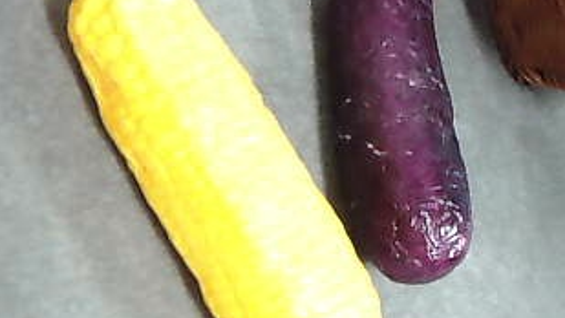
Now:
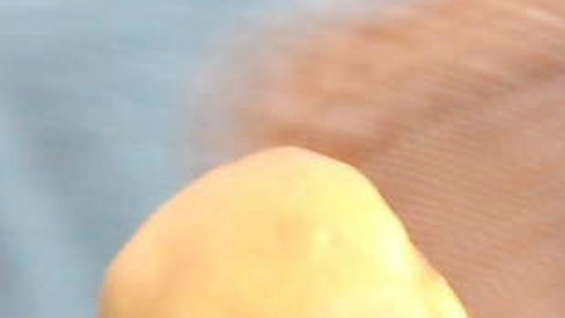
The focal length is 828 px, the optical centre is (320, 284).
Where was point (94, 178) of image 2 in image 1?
out of view
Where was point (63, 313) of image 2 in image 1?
out of view
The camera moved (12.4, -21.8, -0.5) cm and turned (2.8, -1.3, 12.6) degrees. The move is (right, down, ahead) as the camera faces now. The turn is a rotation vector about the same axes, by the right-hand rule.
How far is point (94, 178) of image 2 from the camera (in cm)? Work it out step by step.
Match in image 1: out of view, so can't triangulate
Depth by eye ≈ 40.0 cm
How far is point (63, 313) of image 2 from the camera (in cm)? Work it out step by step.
Match in image 1: out of view, so can't triangulate
Depth by eye ≈ 37.1 cm
